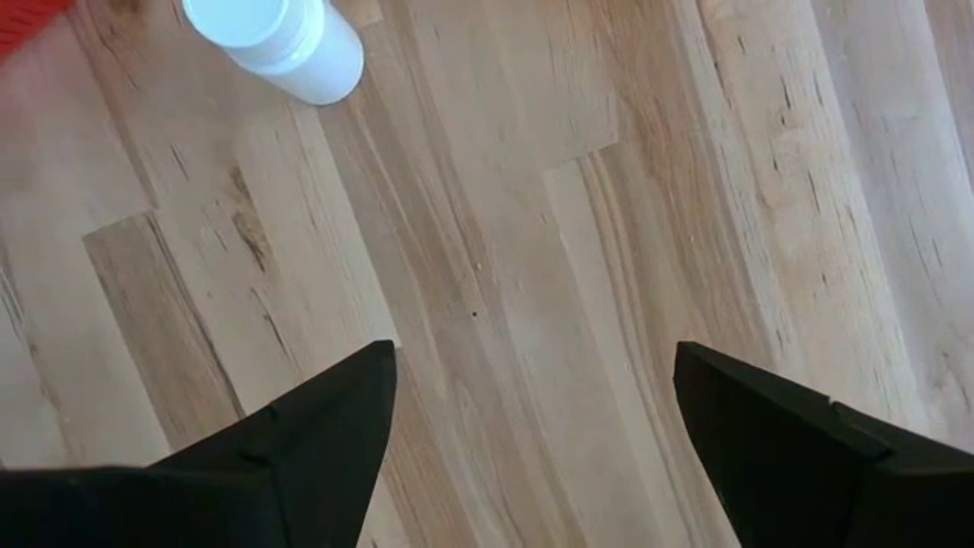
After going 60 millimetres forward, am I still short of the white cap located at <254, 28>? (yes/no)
yes
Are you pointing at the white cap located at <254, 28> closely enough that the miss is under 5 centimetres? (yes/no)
no
